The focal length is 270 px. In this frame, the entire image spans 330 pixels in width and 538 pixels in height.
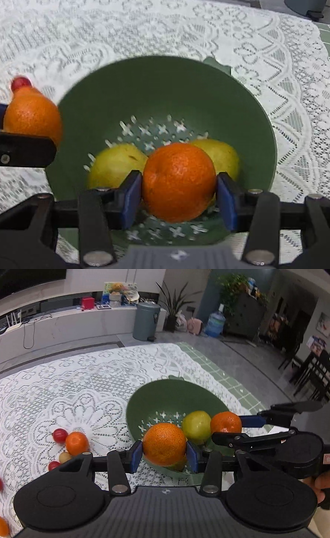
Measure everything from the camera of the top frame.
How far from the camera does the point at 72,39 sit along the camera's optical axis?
0.43 metres

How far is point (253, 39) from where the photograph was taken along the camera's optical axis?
1.486ft

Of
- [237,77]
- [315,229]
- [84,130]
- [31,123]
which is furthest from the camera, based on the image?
[237,77]

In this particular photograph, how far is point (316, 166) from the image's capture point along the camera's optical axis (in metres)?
0.30

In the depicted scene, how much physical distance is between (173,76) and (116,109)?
0.240 ft

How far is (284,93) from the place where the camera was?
373 millimetres

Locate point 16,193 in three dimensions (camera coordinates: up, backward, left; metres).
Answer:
(-0.067, -0.271, 0.164)

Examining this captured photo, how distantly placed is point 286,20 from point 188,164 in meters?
0.51

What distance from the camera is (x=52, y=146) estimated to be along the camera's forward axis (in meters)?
0.15

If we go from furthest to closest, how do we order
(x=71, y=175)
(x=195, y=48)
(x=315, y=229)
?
(x=195, y=48) → (x=71, y=175) → (x=315, y=229)

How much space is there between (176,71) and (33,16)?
377 millimetres

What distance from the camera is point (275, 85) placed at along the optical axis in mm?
383

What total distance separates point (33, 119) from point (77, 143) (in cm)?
11.4

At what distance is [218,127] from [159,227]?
124mm

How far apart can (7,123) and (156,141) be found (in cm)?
19.0

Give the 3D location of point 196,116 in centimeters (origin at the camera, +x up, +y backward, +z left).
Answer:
(2.1, -31.5, -3.7)

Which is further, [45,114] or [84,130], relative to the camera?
[84,130]

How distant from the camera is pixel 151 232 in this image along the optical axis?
25.5 centimetres

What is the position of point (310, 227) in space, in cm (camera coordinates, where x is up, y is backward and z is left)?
(-2.9, -7.1, -4.3)

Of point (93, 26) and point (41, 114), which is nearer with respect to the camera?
point (41, 114)

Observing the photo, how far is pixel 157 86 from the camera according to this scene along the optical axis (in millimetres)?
302

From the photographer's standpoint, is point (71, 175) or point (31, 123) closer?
point (31, 123)

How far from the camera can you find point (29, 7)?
1.650 ft
